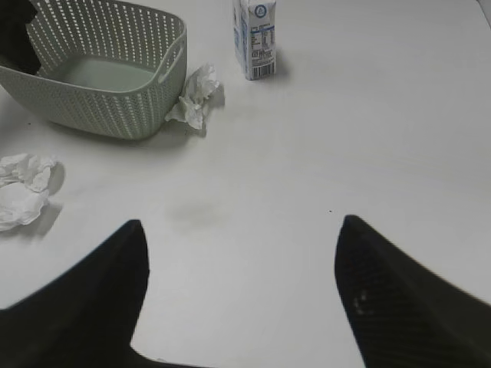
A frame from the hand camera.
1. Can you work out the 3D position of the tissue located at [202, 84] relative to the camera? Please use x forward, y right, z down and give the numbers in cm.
(46.3, -5.5, -10.5)
